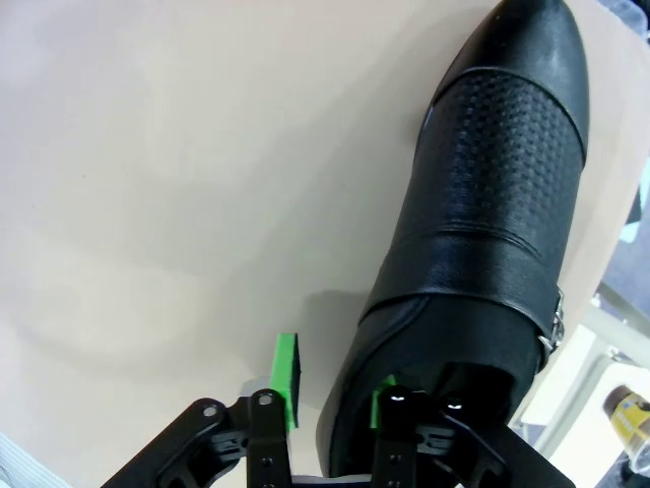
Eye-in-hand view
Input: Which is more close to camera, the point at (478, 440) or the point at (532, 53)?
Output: The point at (478, 440).
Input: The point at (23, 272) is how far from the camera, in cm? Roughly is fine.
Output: 22 cm.
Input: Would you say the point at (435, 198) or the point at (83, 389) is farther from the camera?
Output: The point at (83, 389).
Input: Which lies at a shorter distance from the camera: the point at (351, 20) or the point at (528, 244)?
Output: The point at (528, 244).
